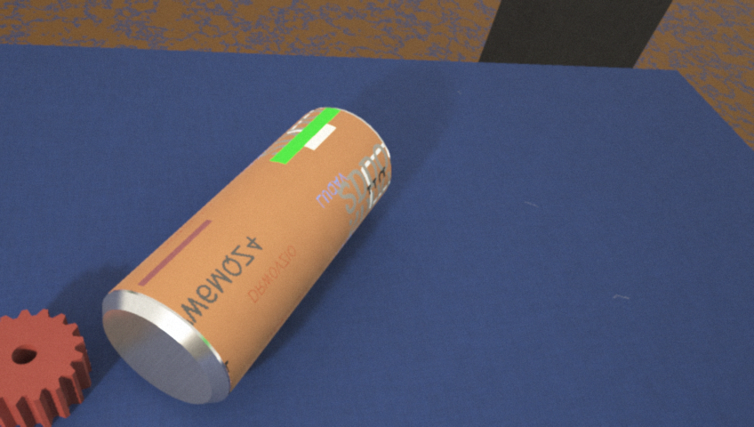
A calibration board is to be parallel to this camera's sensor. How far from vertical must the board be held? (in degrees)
45
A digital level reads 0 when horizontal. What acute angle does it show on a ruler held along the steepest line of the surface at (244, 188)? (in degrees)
25
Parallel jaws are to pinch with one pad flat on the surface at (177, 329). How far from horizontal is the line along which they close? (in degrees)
42
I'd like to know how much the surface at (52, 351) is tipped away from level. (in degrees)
0
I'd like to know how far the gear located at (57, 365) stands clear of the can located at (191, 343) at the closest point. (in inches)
0.3
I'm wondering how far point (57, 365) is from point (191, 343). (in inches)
2.0
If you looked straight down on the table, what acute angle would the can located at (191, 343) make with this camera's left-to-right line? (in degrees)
63
